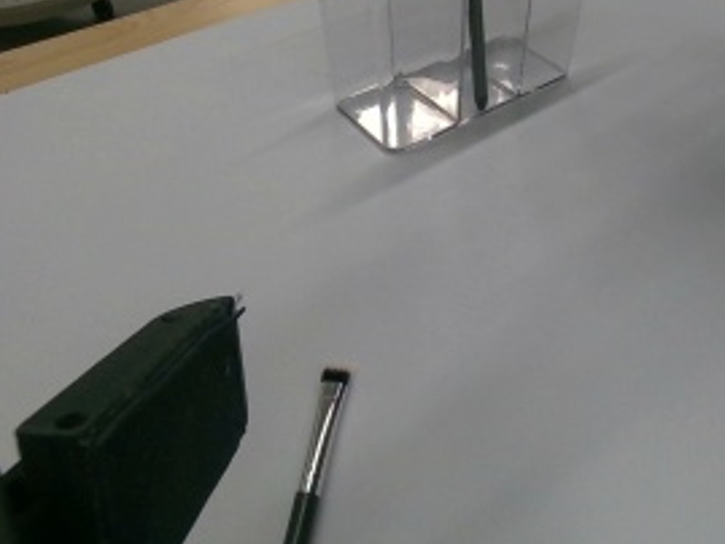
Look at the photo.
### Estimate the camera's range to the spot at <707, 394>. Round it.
0.19 m

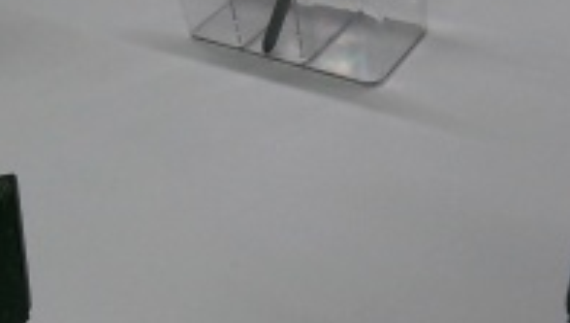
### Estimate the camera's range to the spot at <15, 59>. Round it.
0.38 m

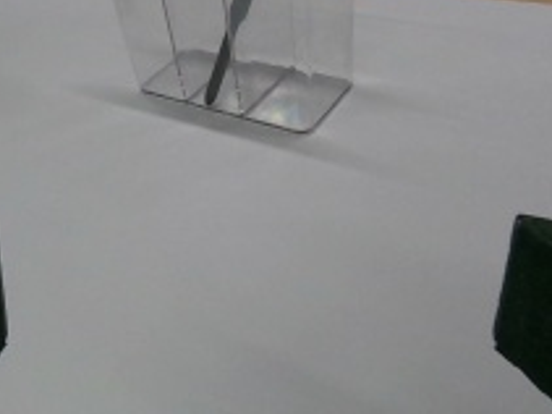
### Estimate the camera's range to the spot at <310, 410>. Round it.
0.20 m

